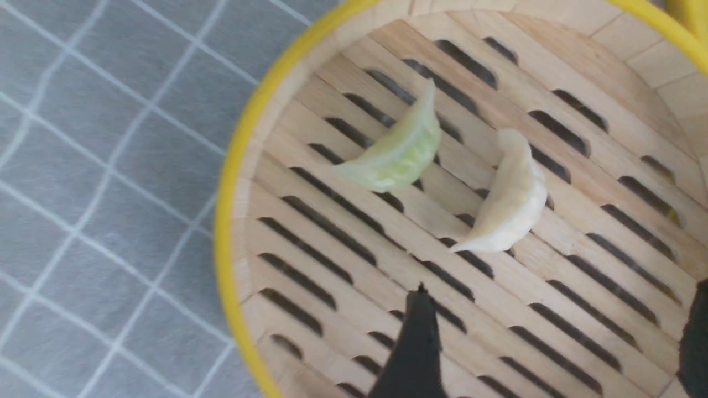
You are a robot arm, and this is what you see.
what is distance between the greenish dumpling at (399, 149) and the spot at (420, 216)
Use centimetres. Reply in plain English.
Estimated: 3.9 centimetres.
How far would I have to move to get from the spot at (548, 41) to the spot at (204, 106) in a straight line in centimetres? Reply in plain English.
15.8 centimetres
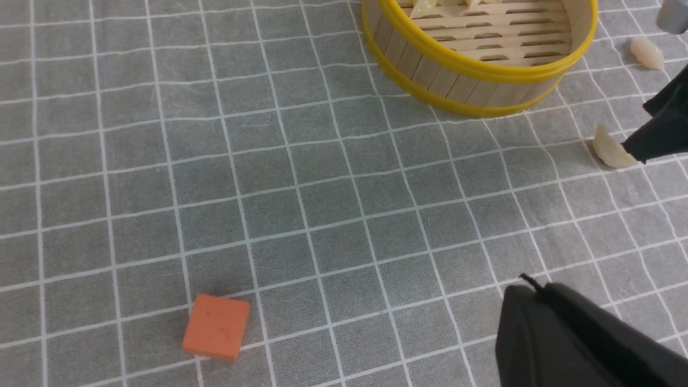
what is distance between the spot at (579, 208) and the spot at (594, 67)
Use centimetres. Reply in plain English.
Estimated: 18.4 centimetres.
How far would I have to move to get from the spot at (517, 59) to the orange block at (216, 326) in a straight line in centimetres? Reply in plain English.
36.7 centimetres
